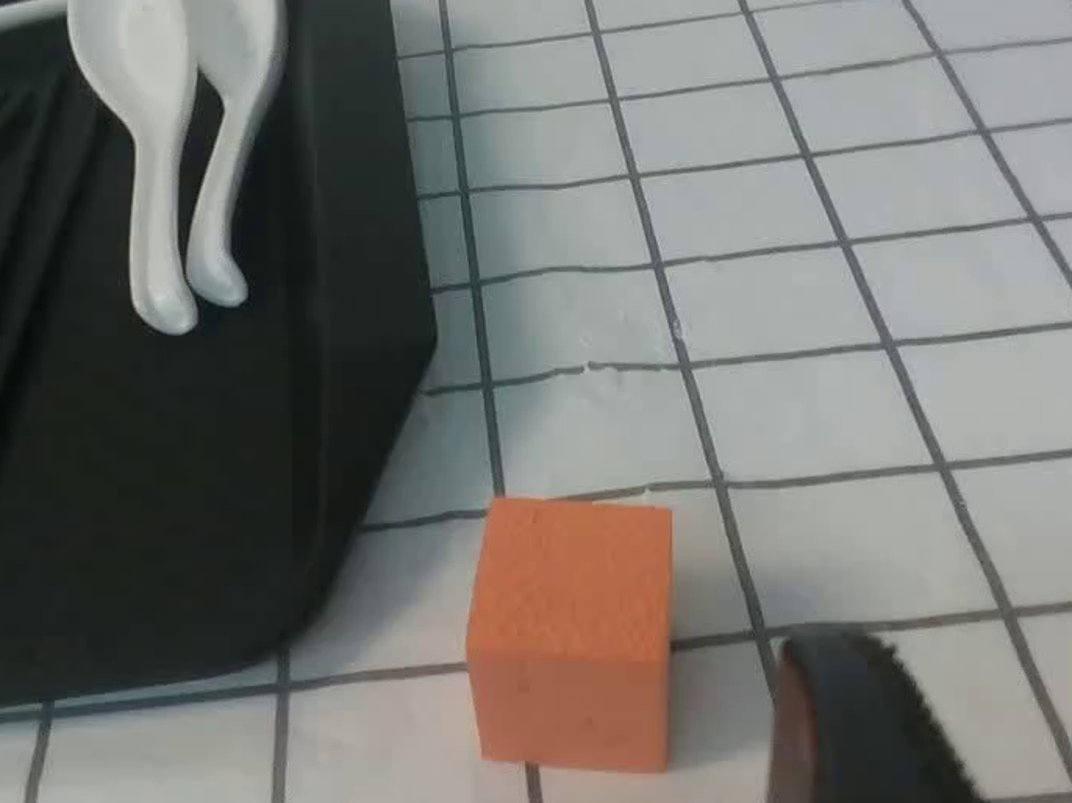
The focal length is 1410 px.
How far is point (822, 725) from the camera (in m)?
0.094
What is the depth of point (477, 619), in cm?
22.8
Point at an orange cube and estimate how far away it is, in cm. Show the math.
Position in the image: (569, 613)
Endpoints: (564, 766), (572, 504)
Span in pixels = √((572 - 564)² + (766 - 504)²) = 262 px
Real span ≈ 4.5 cm
Depth = focal length × real span / span in pixels = 1410 × 4.5 / 262 = 24.2 cm
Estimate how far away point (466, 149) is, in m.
0.378
